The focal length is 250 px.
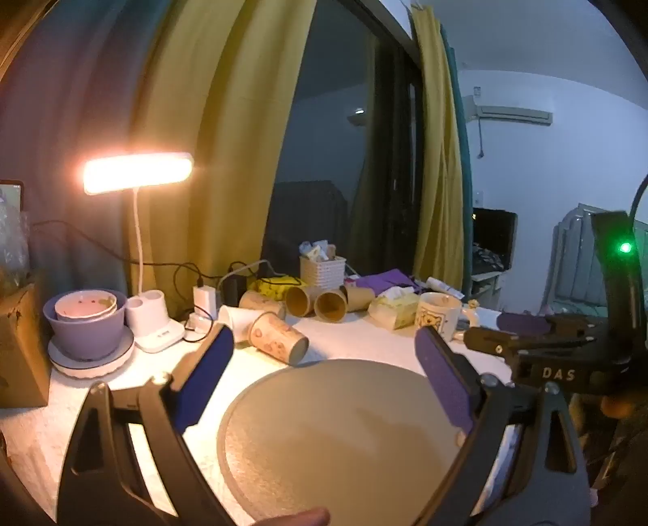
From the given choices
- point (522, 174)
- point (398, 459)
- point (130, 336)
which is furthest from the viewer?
point (522, 174)

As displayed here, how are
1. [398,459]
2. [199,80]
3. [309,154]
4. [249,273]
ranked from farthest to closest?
1. [309,154]
2. [249,273]
3. [199,80]
4. [398,459]

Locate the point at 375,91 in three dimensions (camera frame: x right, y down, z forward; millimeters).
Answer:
(317, -1024, 1210)

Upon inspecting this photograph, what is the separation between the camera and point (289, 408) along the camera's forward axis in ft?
0.898

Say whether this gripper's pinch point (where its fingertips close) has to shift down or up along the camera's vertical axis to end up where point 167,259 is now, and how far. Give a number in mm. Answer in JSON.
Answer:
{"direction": "up", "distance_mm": 40}

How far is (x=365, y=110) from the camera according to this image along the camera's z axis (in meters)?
1.174

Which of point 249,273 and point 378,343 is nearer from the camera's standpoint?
point 378,343

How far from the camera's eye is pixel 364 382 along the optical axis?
33.6 cm

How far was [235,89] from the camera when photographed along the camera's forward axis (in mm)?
401

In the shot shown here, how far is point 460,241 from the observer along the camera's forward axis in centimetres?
118.5

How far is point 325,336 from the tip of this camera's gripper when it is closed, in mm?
375

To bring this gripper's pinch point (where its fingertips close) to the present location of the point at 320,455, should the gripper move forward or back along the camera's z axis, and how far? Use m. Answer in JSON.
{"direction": "forward", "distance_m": 0.070}

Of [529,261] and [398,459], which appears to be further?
[529,261]

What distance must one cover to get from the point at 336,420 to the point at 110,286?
1.446 ft

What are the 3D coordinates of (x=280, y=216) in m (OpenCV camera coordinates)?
(-0.140, -0.153, 0.816)

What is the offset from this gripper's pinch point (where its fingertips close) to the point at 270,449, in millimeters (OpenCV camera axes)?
(-54, 162, 73)

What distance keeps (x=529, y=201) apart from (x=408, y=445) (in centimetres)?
232.2

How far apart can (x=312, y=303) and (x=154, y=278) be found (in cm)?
34.5

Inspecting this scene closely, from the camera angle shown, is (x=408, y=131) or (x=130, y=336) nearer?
(x=130, y=336)

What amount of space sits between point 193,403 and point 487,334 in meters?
0.191

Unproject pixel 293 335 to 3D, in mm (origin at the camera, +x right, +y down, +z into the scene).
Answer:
(-46, 114, 377)

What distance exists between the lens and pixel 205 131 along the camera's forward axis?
1.390 feet

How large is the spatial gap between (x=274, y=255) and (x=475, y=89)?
249.2 centimetres

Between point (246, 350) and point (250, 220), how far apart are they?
0.287 meters

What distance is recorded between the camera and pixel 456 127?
3.749 feet

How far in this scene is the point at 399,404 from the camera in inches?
11.30

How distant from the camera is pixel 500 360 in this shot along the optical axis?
1.216 ft
